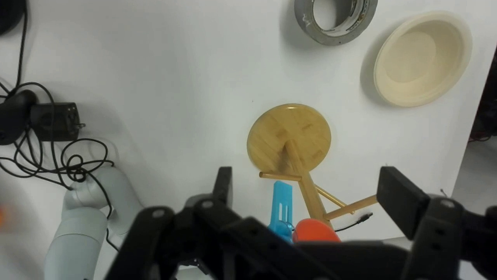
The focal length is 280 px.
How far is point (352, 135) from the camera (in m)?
0.580
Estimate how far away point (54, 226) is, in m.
0.637
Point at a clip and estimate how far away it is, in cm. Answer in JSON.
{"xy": [282, 206], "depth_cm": 31.1}
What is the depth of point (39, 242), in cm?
65.7
